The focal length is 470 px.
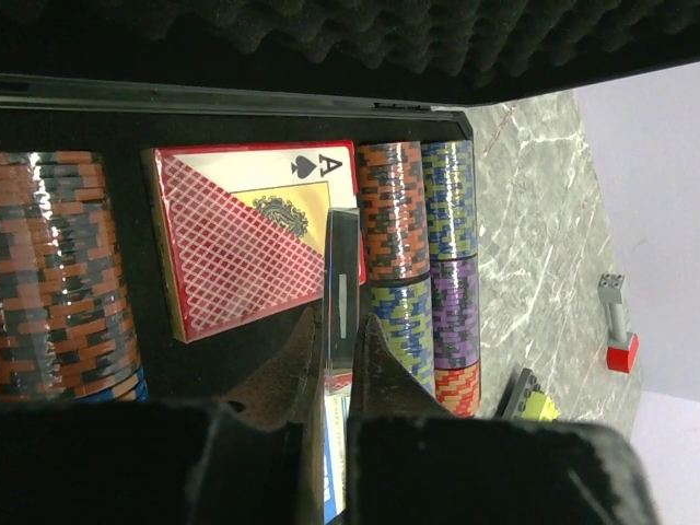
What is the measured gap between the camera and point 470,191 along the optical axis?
271 mm

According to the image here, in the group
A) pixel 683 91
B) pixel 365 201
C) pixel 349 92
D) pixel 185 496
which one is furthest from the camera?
pixel 683 91

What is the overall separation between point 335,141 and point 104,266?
4.18 inches

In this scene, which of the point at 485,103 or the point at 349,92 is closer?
the point at 349,92

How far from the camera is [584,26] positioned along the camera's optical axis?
20.5cm

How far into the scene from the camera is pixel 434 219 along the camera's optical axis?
0.877 feet

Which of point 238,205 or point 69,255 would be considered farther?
point 238,205

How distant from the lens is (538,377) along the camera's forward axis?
0.55 m

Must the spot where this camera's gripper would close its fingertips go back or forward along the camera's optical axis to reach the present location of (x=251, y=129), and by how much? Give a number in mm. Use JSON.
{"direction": "forward", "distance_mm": 34}

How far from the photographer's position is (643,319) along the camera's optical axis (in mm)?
840

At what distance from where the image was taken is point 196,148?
0.16 meters

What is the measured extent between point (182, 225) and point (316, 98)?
3.24 inches

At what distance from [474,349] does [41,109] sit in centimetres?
24.5

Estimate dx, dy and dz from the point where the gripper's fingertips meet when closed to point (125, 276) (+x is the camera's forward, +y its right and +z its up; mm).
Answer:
(5, -72, 14)

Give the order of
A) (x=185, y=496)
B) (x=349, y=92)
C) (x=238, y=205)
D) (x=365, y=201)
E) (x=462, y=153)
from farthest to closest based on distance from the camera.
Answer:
1. (x=462, y=153)
2. (x=365, y=201)
3. (x=349, y=92)
4. (x=238, y=205)
5. (x=185, y=496)

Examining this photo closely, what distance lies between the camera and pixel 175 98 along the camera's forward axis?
0.16 meters

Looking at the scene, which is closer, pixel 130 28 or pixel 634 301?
pixel 130 28

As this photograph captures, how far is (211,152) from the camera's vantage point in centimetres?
16.2

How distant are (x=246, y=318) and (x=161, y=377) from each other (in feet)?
0.12

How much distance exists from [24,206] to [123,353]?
0.05 metres

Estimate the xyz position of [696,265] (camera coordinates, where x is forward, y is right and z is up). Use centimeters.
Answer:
(68.3, 52.0, -0.4)

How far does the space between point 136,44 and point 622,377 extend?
947 mm

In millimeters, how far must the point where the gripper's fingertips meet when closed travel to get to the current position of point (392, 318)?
92

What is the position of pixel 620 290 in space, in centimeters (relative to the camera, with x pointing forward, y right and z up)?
(67.0, 39.5, -4.1)

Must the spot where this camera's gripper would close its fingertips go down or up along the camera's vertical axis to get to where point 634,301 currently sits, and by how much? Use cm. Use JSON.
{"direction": "down", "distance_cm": 5.0}

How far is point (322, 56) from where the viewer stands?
18.5 centimetres

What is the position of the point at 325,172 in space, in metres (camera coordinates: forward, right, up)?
(0.200, -0.010, 0.038)
